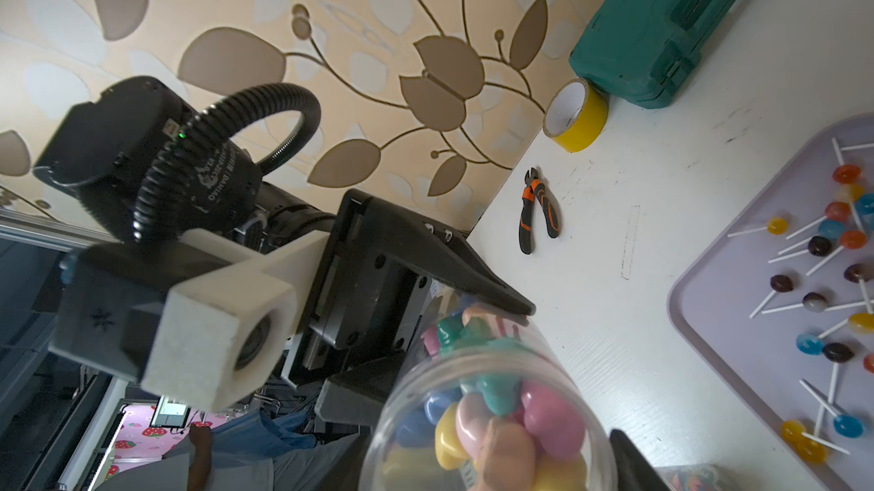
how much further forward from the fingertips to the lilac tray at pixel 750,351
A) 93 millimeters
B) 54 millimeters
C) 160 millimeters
C)
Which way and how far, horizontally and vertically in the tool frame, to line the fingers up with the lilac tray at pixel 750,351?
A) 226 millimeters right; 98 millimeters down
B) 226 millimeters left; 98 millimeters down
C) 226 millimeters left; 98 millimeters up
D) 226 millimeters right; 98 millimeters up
A)
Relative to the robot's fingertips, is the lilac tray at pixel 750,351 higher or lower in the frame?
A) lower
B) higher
B)
